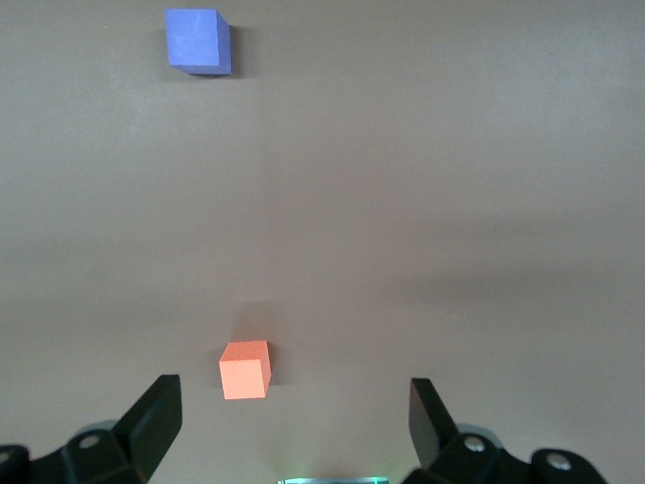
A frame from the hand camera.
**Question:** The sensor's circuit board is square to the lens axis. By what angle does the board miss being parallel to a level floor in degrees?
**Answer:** 14

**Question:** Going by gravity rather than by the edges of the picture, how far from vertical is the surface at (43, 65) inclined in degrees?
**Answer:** 90

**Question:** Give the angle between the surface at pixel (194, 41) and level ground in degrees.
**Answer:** 1

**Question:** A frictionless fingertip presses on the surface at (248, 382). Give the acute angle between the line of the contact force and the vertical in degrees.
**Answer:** 1

